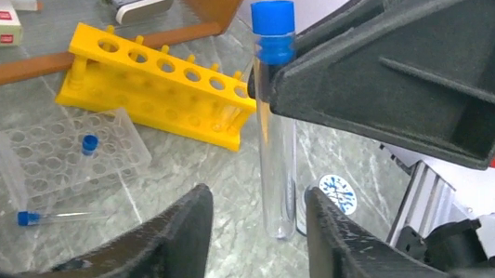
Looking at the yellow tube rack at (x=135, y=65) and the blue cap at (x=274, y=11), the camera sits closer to the blue cap.
